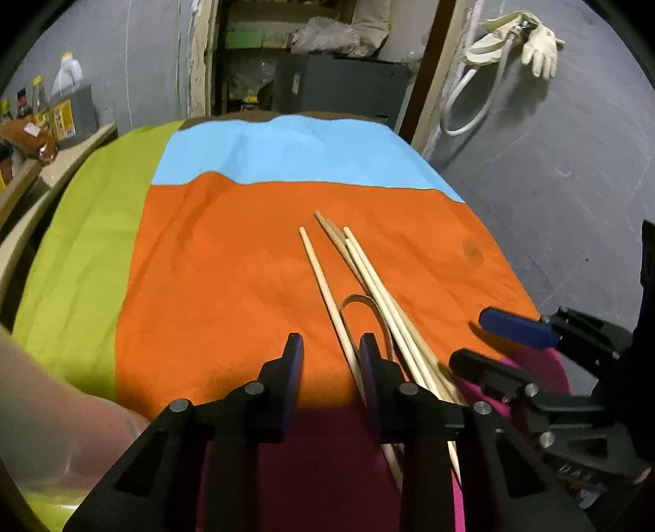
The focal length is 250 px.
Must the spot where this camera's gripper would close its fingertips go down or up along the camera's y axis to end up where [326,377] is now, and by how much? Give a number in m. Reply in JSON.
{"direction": "down", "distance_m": 0.019}

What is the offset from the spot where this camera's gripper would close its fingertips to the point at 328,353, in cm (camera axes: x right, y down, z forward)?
(0.0, 0.8, 0.5)

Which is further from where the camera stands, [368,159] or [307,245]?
[368,159]

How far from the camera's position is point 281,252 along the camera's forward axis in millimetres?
170

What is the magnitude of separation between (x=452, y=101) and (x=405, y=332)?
67.3cm

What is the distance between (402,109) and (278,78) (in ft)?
2.11

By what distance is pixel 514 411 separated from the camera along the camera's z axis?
0.08 meters

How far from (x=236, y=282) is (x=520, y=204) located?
77.0 cm

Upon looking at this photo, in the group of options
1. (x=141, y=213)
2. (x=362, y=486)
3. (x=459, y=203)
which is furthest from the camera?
(x=459, y=203)

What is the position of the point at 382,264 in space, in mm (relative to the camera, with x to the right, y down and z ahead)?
(39, -8, 182)

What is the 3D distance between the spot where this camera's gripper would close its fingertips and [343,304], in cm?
3.1

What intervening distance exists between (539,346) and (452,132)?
2.446 ft

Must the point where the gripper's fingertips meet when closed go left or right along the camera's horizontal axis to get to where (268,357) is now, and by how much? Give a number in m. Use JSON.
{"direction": "left", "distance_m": 0.032}

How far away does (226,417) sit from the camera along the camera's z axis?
65 mm

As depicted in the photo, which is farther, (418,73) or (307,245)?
(418,73)

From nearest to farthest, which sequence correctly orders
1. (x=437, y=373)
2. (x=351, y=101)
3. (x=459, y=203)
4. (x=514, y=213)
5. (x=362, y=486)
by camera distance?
1. (x=362, y=486)
2. (x=437, y=373)
3. (x=459, y=203)
4. (x=514, y=213)
5. (x=351, y=101)

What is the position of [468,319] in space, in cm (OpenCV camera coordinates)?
(10.4, 3.2, 16.5)

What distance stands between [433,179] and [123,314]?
342 mm

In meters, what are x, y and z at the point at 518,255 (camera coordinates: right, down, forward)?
(0.568, -0.064, 0.597)

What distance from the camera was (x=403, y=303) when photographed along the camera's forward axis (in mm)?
164

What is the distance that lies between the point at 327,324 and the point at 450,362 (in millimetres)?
74

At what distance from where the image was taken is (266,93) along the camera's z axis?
1177mm

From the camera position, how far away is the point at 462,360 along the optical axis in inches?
4.41

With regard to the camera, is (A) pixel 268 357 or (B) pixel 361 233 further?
(B) pixel 361 233

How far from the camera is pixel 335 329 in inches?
5.71

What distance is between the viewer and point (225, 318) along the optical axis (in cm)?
13.4

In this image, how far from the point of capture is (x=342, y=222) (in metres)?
0.20
